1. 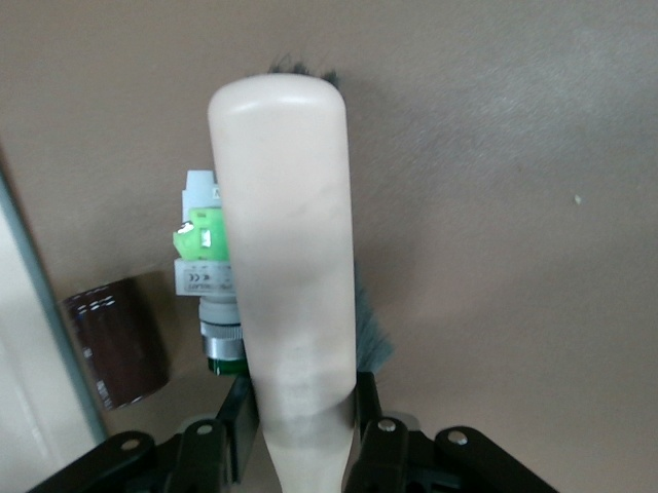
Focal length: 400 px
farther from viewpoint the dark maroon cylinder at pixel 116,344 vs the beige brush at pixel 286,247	dark maroon cylinder
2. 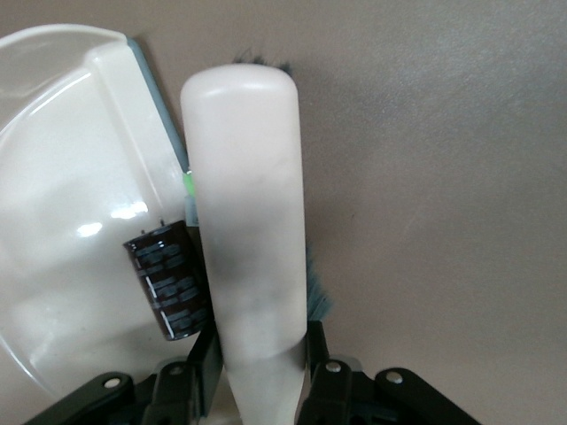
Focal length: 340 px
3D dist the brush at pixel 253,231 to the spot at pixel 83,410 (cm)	7.1
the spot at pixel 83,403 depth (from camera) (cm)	9.8
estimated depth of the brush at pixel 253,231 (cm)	11.9
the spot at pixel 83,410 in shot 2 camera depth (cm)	9.5
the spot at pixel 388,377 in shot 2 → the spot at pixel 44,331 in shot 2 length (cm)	20.7
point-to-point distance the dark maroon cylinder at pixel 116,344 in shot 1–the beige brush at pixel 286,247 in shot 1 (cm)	10.7
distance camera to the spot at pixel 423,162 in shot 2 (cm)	17.0
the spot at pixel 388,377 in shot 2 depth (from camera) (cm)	10.7
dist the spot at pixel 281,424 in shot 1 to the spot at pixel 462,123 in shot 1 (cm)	13.7
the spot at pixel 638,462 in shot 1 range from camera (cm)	17.4
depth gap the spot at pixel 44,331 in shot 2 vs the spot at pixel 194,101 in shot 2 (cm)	9.8
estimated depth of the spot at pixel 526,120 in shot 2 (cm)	16.1
